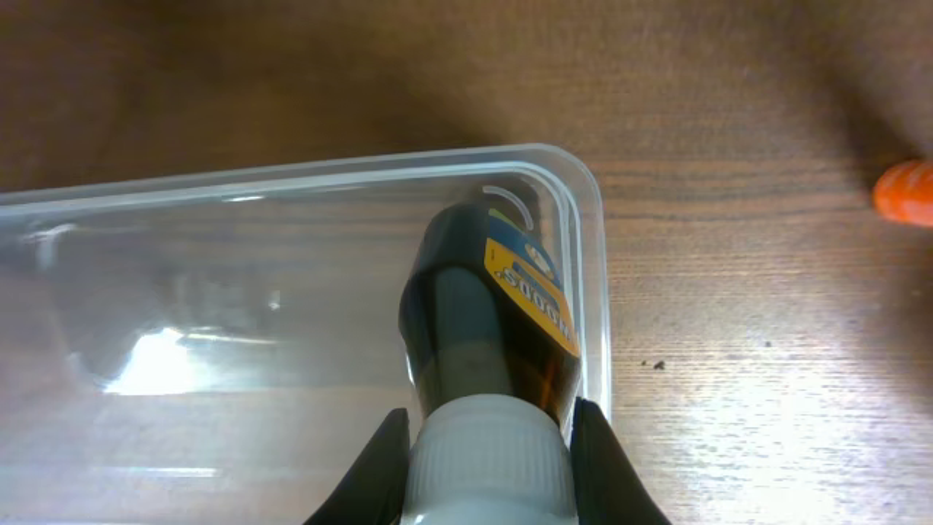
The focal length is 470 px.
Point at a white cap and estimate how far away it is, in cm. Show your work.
Location: (490, 476)
Opposite edges: (411, 459), (569, 459)
Span in pixels = 569 - 411 = 158 px
Physical span ~ 2.4 cm
Depth = focal length * physical span / span in pixels = 470 * 2.4 / 158 = 7.1 cm
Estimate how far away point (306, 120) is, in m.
0.241
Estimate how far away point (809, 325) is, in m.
0.233
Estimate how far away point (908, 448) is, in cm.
24.1
